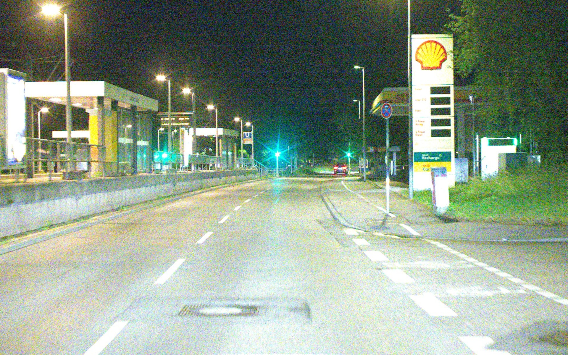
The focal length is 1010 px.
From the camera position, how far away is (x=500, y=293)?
37.9 ft

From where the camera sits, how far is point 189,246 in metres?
17.3

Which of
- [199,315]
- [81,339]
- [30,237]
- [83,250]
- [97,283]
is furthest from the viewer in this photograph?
[30,237]

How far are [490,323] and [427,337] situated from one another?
1075mm

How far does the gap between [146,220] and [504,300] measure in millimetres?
14656

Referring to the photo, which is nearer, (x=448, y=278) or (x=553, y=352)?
(x=553, y=352)

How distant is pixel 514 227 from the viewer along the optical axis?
2115 centimetres

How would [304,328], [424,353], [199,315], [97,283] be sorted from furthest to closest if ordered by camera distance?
[97,283] > [199,315] > [304,328] > [424,353]

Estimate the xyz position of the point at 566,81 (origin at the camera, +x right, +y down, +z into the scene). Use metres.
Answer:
(6.92, -2.24, 24.67)

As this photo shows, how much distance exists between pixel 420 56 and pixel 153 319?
30.2 metres

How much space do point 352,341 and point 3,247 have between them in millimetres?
8884

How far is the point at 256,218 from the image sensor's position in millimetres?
25869

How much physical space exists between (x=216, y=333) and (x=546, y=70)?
16460 mm

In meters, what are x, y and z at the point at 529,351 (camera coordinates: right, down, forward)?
(1.93, 1.37, 7.87)

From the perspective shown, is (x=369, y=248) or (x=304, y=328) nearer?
(x=304, y=328)

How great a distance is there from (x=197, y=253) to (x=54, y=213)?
628cm

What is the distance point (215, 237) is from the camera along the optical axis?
19715 mm

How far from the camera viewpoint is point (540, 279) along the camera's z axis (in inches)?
505

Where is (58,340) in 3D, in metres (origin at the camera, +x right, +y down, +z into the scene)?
(-1.86, 1.37, 8.42)

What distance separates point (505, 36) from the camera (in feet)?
77.7

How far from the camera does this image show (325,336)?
8.61 meters

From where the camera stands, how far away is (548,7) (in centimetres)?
2252

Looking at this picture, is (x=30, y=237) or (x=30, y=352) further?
(x=30, y=237)
